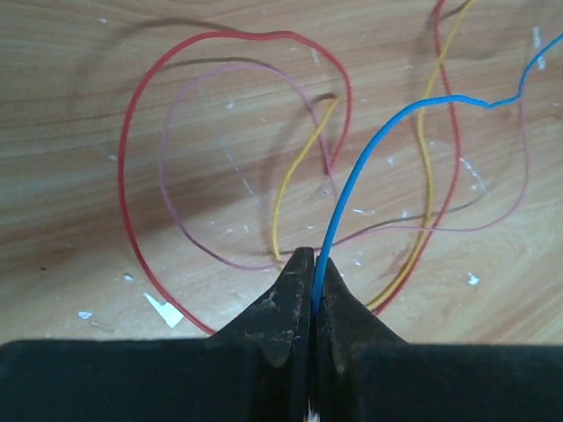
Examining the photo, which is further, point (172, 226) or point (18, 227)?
point (172, 226)

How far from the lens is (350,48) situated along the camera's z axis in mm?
191

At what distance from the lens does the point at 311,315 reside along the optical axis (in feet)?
0.31

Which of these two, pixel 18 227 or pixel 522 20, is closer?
pixel 18 227

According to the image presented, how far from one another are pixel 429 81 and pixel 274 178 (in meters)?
0.09

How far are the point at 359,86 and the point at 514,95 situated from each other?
116 millimetres

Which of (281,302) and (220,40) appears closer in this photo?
(281,302)

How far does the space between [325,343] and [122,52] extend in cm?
11.9

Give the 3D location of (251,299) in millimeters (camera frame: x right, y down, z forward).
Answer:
(-12, 37, 187)

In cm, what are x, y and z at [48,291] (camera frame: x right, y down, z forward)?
(-7.5, 2.6, 15.0)

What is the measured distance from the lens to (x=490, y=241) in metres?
0.26

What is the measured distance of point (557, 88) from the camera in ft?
0.90

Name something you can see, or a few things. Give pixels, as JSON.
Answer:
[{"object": "blue wire", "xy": [374, 142]}]

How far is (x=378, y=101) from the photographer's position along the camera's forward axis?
0.20 metres

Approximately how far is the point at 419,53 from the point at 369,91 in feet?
0.12

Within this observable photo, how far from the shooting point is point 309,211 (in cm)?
19.5

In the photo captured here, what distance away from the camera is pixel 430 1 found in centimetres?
20.9

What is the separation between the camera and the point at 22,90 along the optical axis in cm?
13.8
